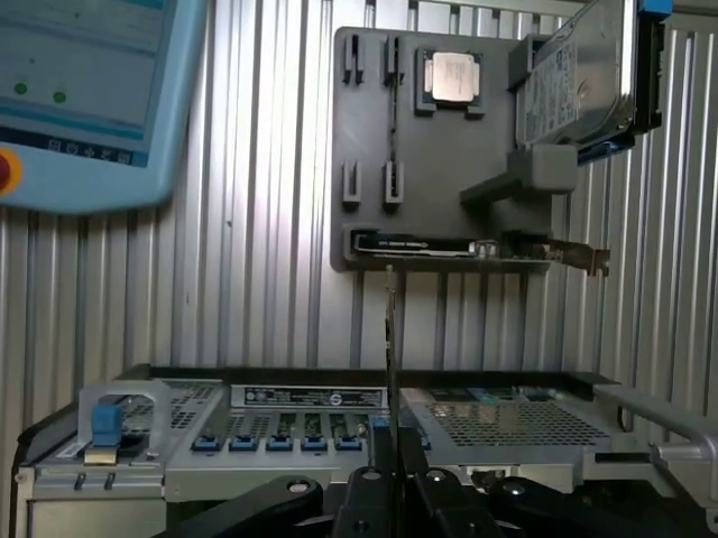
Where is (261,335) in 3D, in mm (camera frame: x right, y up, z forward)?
(-86, -55, 395)

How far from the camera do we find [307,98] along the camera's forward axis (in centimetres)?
39.5

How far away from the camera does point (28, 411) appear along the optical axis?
14.62 inches

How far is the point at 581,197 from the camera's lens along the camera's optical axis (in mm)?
427

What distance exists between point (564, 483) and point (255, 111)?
36.5 centimetres

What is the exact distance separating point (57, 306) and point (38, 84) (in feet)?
0.588

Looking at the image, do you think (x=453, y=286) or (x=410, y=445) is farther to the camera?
(x=453, y=286)

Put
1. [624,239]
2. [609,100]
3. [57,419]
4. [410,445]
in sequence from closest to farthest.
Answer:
[410,445] → [57,419] → [609,100] → [624,239]

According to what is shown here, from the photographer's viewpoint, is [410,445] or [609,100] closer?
[410,445]

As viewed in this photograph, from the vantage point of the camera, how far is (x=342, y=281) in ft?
1.321

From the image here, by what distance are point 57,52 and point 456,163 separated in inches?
13.34

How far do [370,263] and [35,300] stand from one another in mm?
289

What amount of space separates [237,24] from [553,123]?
0.283 metres

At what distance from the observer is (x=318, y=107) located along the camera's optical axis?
0.396 metres

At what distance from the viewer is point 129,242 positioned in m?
0.384

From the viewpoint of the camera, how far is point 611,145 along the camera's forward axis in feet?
0.924

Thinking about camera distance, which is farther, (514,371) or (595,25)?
(514,371)

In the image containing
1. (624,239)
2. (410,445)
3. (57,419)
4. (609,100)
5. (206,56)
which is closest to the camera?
(410,445)

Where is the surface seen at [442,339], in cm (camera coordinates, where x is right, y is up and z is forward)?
(7.9, -6.1, 41.3)

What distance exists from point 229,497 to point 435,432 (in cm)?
13.2

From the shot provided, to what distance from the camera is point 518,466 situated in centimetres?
24.4

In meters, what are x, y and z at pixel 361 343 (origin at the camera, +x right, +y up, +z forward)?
(0.003, -0.064, 0.405)

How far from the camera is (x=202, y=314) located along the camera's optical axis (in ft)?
1.276
